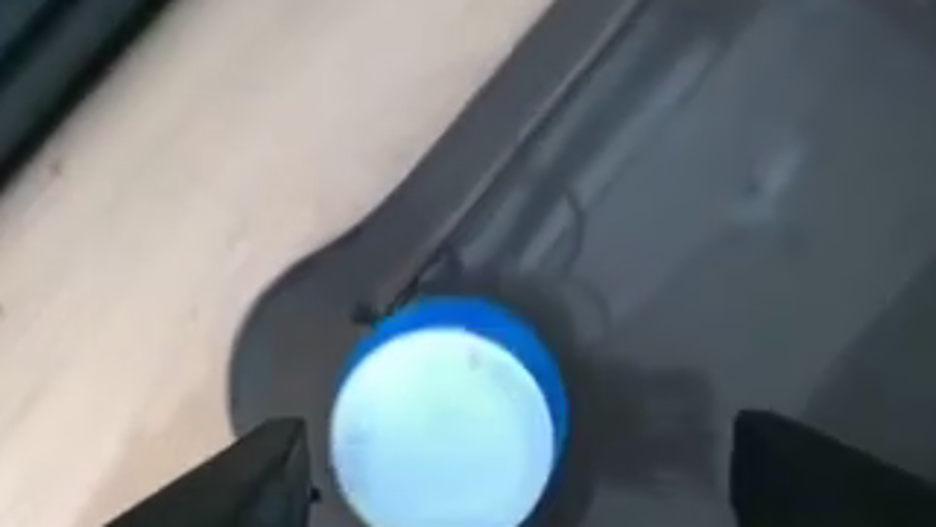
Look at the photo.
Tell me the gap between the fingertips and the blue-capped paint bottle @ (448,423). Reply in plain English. I'd put it at 0.8 cm.
